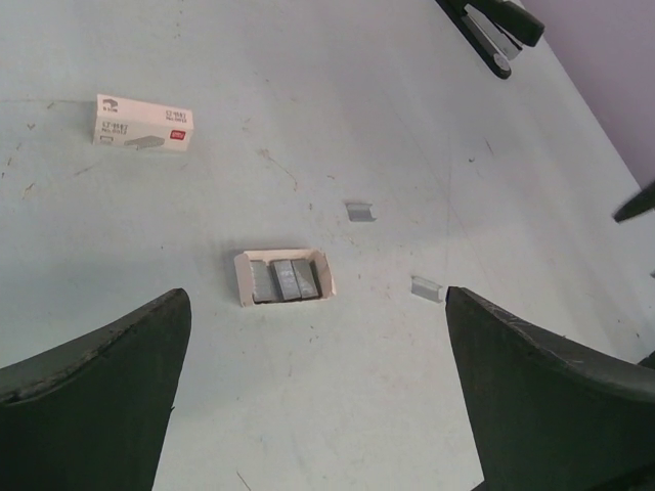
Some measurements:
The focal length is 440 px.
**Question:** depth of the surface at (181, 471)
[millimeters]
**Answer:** Depth: 214 millimeters.

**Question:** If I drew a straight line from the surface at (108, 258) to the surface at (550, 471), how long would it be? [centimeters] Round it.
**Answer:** Just about 23 centimeters.

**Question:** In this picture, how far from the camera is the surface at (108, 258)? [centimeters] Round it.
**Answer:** Approximately 24 centimeters.

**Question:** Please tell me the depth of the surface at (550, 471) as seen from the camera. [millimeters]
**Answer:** It's about 84 millimeters away.

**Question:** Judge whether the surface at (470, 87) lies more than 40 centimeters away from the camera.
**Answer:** yes

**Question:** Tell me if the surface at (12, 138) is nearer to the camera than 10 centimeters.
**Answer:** no

